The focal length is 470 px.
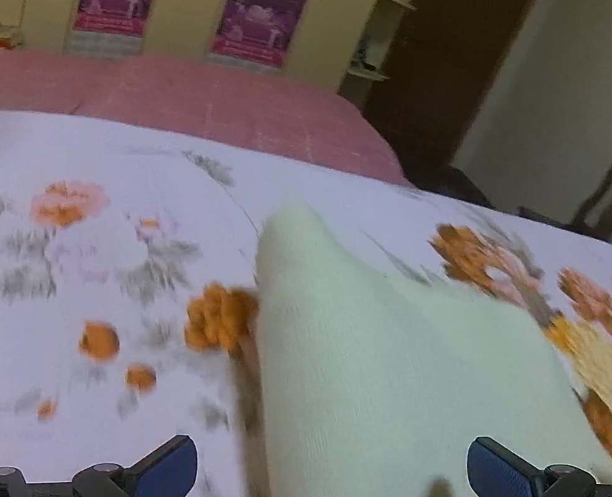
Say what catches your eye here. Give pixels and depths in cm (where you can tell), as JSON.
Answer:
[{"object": "pale cream garment", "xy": [371, 373]}, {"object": "pink bed", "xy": [184, 86], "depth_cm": 146.9}]

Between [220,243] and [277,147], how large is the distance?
94.7cm

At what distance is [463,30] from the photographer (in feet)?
9.23

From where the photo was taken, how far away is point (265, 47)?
2280 millimetres

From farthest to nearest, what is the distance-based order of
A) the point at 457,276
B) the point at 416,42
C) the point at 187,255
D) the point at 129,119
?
the point at 416,42
the point at 129,119
the point at 457,276
the point at 187,255

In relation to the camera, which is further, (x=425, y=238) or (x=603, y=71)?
(x=603, y=71)

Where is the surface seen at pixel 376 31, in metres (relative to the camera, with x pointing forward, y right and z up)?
(2.699, 0.414, 1.382)

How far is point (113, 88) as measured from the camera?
4.249ft

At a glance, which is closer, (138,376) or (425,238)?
(138,376)

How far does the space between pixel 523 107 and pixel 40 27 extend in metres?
2.98

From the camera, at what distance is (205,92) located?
57.89 inches

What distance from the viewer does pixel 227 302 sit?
0.27 meters

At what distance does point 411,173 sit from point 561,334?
2.83 m

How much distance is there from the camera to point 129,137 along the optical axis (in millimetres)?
404

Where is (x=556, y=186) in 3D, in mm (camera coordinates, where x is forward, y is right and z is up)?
(2567, 1509, 434)

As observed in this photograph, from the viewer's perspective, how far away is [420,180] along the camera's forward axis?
3.10 metres

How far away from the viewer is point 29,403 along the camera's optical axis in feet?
0.55

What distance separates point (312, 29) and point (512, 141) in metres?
1.61
